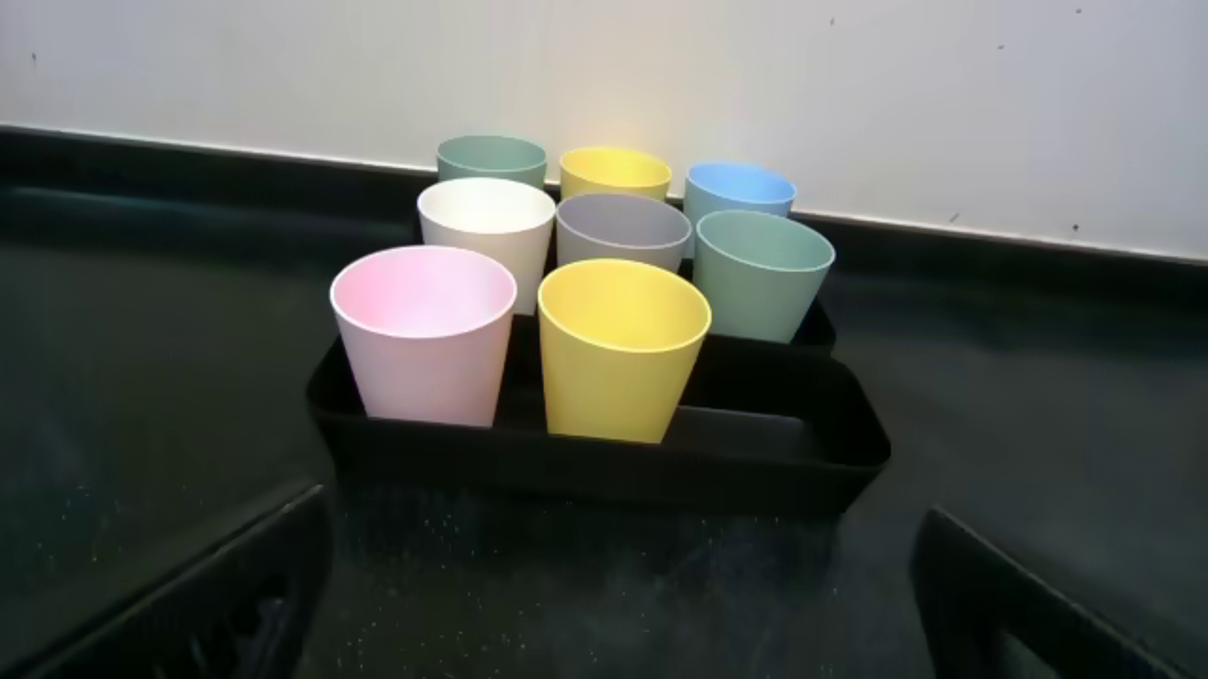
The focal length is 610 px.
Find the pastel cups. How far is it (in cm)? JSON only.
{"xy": [621, 359], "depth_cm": 24.6}
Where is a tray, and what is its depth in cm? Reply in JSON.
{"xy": [604, 474], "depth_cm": 27.5}
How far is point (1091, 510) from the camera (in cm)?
31.5
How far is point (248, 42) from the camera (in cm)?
45.6
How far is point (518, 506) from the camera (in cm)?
28.2
